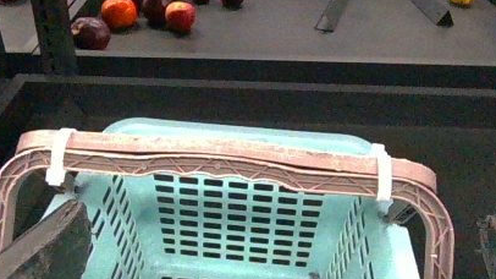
the basket handle offset from fingertips along pointing direction ... 0.17 m
L/R of the basket handle w.r.t. gripper ... right
